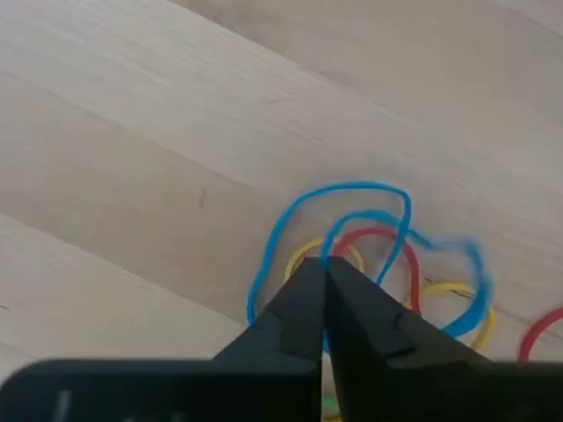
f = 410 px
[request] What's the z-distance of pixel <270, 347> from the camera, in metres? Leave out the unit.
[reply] 0.061
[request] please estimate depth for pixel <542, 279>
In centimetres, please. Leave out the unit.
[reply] 14.4
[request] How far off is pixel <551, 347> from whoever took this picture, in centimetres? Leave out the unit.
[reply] 14.7
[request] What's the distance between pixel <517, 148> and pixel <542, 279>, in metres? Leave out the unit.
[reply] 0.048
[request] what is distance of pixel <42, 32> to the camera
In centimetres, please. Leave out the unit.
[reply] 14.0
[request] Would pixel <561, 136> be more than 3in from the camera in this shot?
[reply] Yes.
